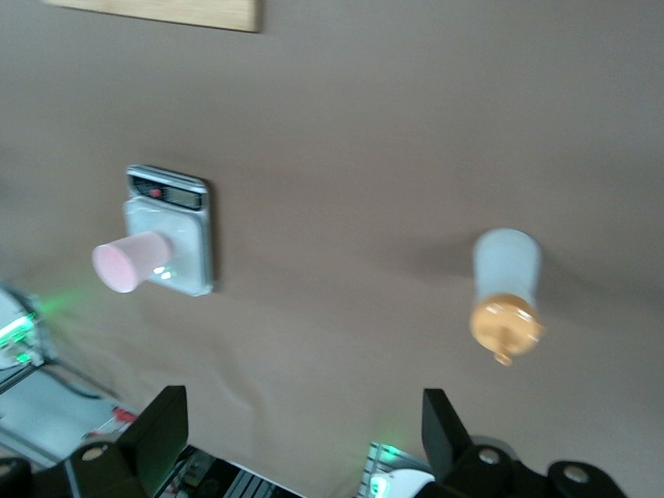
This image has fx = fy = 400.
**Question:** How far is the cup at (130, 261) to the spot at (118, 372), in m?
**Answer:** approximately 0.510 m

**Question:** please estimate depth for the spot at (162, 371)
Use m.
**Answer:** approximately 0.860 m

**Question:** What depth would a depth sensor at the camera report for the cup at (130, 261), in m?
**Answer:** approximately 0.556 m

